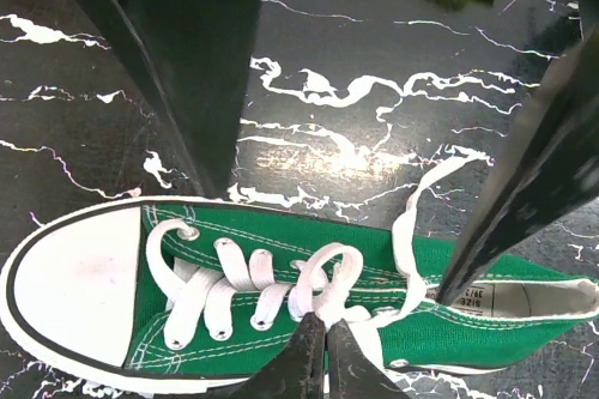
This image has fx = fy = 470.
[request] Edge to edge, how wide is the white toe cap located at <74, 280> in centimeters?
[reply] about 4.8 centimeters
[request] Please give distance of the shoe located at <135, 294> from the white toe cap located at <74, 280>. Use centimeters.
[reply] about 2.5 centimeters
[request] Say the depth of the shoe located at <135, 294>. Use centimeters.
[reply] about 19.2 centimeters
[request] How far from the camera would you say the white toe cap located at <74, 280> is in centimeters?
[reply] about 19.0 centimeters
